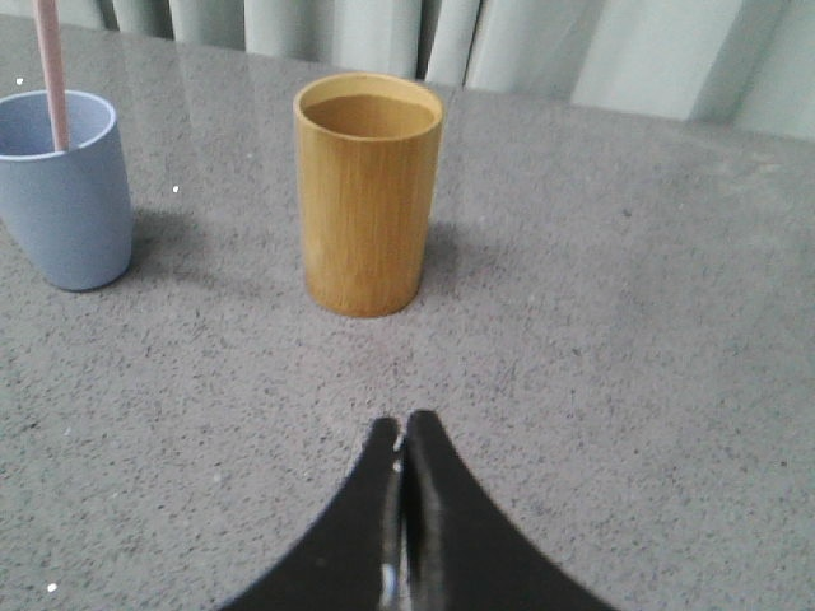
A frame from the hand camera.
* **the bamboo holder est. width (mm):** 76
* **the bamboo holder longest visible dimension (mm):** 147
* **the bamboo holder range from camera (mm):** 380
